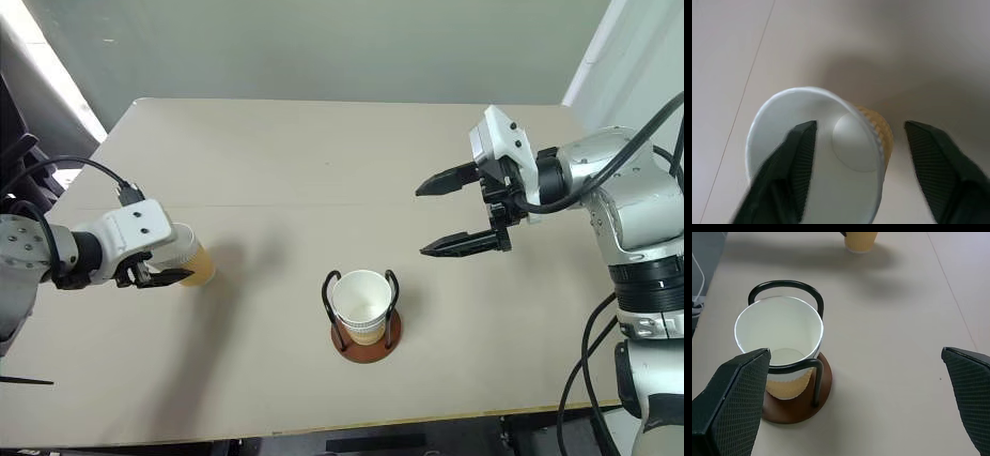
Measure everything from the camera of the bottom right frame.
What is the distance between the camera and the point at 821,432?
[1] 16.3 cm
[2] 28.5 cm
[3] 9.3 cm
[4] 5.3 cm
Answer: [2]
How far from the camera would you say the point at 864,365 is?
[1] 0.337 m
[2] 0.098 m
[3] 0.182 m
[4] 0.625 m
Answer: [1]
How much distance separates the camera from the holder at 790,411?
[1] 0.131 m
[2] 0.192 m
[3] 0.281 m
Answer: [3]
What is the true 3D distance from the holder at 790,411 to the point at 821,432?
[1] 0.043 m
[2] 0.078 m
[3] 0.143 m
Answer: [1]
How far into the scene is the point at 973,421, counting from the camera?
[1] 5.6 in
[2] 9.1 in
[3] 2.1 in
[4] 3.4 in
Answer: [4]
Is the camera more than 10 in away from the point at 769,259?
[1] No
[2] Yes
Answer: [2]
